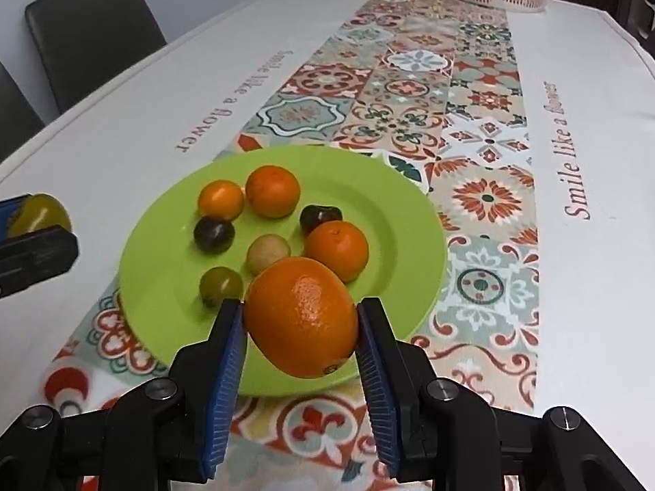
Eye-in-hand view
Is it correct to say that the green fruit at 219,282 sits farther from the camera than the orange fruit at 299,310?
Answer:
Yes
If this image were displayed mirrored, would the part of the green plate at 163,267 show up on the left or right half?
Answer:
Right
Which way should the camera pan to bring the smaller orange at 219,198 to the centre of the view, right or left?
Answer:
Left
